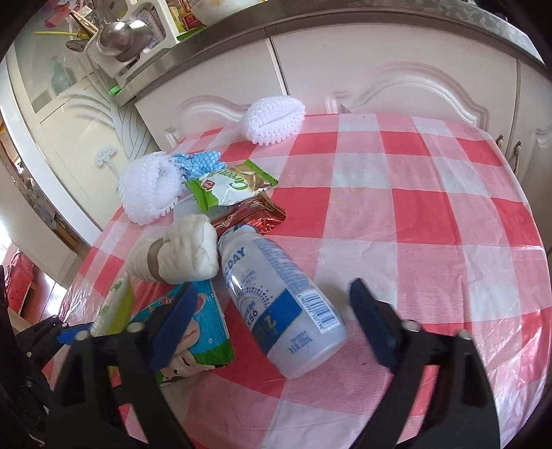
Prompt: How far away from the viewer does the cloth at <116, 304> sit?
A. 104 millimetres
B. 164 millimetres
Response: A

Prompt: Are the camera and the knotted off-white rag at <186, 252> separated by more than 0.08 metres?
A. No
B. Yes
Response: B

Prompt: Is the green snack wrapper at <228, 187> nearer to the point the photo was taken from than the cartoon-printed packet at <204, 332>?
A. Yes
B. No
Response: B

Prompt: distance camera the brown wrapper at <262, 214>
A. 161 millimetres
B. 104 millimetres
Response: A

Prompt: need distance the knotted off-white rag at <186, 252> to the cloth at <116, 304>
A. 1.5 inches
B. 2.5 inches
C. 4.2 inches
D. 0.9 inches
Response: B

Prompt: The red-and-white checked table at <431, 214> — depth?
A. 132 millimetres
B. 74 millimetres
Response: A

